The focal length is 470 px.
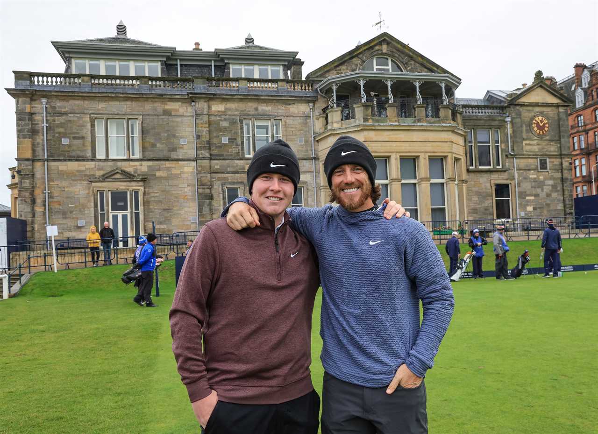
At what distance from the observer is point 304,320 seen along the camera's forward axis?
2736 mm

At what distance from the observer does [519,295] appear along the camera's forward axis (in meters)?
11.4

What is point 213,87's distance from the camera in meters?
25.6

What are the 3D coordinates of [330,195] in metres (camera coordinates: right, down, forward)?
(0.19, -0.13, 2.90)

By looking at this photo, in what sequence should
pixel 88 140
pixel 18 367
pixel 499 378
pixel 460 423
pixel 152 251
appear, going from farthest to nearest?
pixel 88 140 → pixel 152 251 → pixel 18 367 → pixel 499 378 → pixel 460 423

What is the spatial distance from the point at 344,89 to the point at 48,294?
60.0ft

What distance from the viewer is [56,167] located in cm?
2372

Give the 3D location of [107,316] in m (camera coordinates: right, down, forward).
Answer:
(-4.25, 2.19, 10.39)

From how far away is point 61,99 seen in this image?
23906 mm

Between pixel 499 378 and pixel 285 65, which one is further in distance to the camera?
pixel 285 65

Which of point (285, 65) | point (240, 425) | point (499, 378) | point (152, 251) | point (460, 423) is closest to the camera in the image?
point (240, 425)

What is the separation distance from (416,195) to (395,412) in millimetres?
23753

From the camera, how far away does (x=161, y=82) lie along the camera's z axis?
993 inches

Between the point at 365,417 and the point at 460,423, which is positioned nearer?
the point at 365,417

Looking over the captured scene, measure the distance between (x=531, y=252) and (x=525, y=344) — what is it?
17099 millimetres

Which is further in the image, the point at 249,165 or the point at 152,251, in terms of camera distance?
the point at 152,251

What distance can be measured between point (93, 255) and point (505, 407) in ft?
64.5

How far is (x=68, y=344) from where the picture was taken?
24.7 ft

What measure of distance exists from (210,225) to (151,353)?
15.7 ft

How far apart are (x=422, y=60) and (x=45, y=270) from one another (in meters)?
22.5

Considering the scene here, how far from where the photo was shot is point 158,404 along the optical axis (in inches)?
185

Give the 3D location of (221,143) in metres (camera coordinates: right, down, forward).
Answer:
(-4.23, -3.99, 25.52)

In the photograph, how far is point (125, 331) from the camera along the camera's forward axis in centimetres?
846
